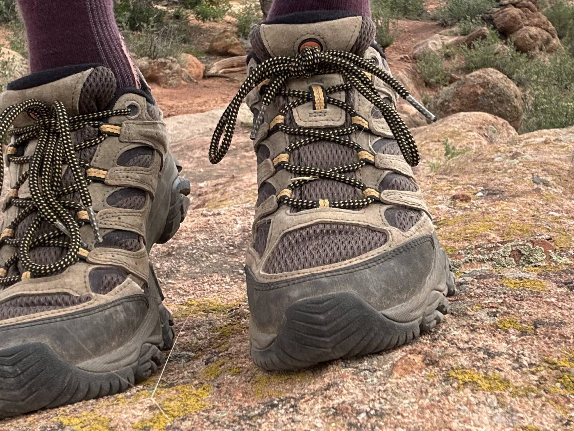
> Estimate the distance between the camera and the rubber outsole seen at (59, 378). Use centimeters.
57.1
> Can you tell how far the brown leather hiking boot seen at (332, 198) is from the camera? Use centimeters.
63.4
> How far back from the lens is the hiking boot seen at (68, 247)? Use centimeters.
63.3
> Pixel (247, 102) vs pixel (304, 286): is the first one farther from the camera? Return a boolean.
true
